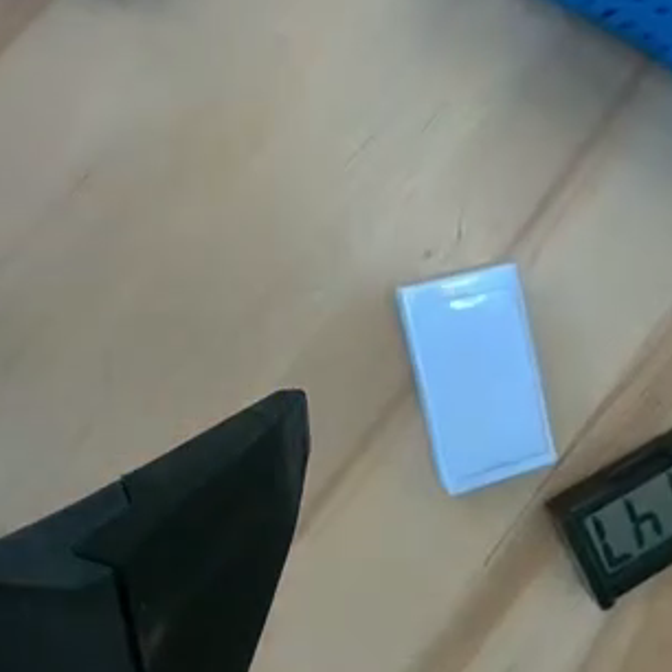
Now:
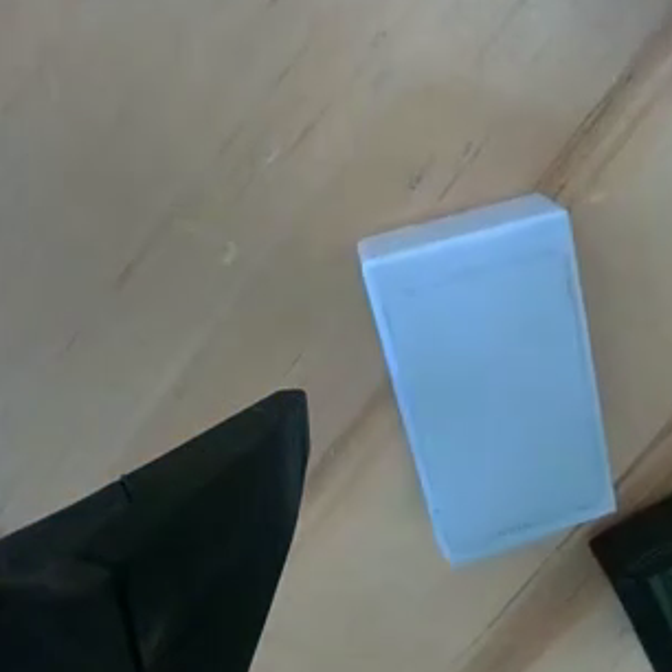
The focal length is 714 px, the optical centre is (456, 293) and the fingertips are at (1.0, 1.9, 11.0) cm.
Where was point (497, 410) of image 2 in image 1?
[479, 382]
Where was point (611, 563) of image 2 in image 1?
[560, 511]
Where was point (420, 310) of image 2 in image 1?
[434, 319]
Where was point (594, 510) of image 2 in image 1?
[544, 456]
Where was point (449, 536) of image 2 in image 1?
[451, 474]
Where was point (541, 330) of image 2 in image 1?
[504, 333]
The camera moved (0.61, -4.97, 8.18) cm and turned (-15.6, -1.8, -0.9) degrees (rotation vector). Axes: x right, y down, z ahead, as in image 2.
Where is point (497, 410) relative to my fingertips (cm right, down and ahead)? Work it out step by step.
In image 1: (479, 382)
Lens distortion: small
With the camera's turn undone = (479, 382) rotated by (15.6, 1.8, 0.9) degrees = (502, 187)
Shift in y = 187 - 410 = -223 px
Pixels from centre = 187 - 293 = -106 px
Depth = (focal length * move down - pixels from centre * move ahead) / shift = (714 * (-4.97) - (-106) * 8.18) / (-223) = (-3548.58 - (-867.08)) / (-223) = -2681.5 / (-223) = 12.0 cm
Right of the camera = (x - centre x) * depth / focal length = (497 - 456) * 12.0 / 714 = 0.7 cm
Down from the camera = (y - centre y) * depth / focal length = (410 - 293) * 12.0 / 714 = 2.0 cm
From the fingertips = (right, down, depth) - fingertips = (0.7, 2.0, 12.0) - (1.0, 1.9, 11.0) = (-0.3, 0.1, 1.0) cm
If I closed now, would that point be between the fingertips? maybe
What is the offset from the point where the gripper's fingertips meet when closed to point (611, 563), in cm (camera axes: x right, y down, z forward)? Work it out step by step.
In image 1: (560, 511)
Lens distortion: small
With the camera's turn undone = (560, 511) rotated by (15.6, 1.8, 0.9) degrees = (576, 312)
Shift in y = 312 - 563 = -251 px
Pixels from centre = 312 - 293 = 19 px
Depth = (focal length * move down - pixels from centre * move ahead) / shift = (714 * (-4.97) - 19 * 8.18) / (-251) = (-3548.58 - 155.42) / (-251) = -3704 / (-251) = 14.8 cm
Right of the camera = (x - centre x) * depth / focal length = (611 - 456) * 14.8 / 714 = 3.2 cm
Down from the camera = (y - centre y) * depth / focal length = (563 - 293) * 14.8 / 714 = 5.6 cm
From the fingertips = (right, down, depth) - fingertips = (3.2, 5.6, 14.8) - (1.0, 1.9, 11.0) = (2.2, 3.7, 3.8) cm
If I closed now, would that point be between the fingertips? no
